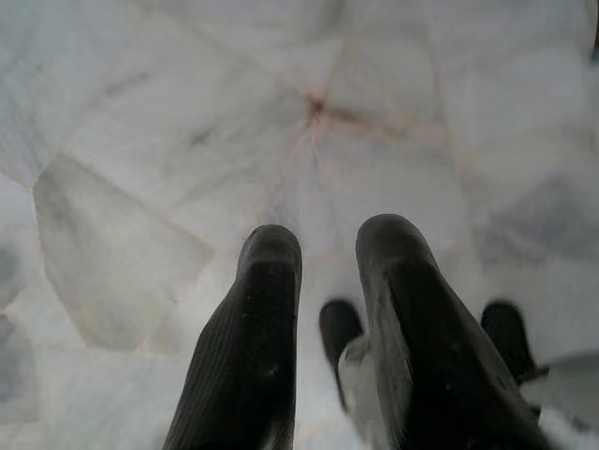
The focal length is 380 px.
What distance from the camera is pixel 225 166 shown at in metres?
0.678

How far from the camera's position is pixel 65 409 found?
2.170 feet

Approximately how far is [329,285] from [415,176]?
242 millimetres

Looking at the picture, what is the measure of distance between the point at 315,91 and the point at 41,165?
0.523m

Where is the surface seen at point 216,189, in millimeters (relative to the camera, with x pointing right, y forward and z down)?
(-159, 676, -69)

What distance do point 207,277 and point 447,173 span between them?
46.0 cm

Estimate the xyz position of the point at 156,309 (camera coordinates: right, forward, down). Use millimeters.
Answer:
(-261, 660, 141)

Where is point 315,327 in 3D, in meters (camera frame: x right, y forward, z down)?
(0.017, 0.653, 0.170)

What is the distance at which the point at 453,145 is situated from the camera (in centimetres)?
67.1

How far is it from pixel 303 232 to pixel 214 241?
158 millimetres

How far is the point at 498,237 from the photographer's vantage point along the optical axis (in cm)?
65.7

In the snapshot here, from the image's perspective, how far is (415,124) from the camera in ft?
2.212

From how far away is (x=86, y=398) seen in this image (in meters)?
0.661

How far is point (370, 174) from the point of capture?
669 millimetres

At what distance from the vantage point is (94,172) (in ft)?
2.253

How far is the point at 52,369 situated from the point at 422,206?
71.2 centimetres

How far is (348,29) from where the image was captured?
0.690 meters

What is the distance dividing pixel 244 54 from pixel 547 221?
2.019ft
